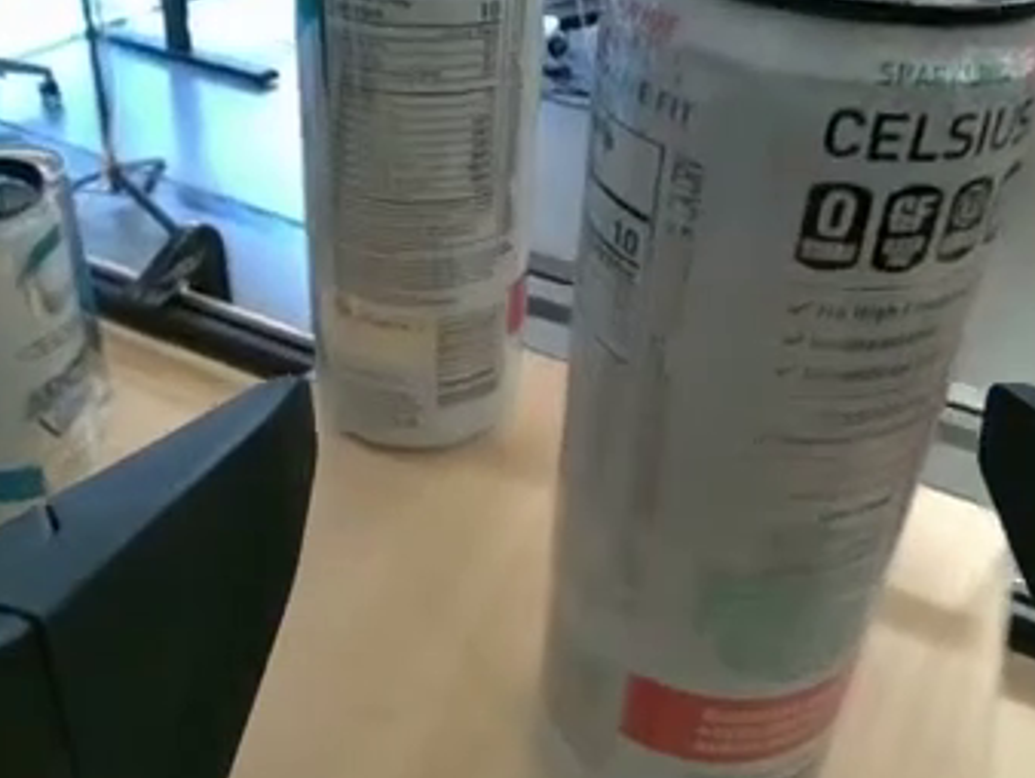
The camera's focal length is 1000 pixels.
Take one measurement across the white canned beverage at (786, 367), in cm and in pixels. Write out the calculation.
Real span: about 5.2 cm
Edges: (576, 318), (943, 405)
Apparent span = sqrt((943 - 576)^2 + (405 - 318)^2) = 377 px
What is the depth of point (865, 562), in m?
0.146
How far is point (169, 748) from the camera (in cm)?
7.5
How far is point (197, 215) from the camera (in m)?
2.409
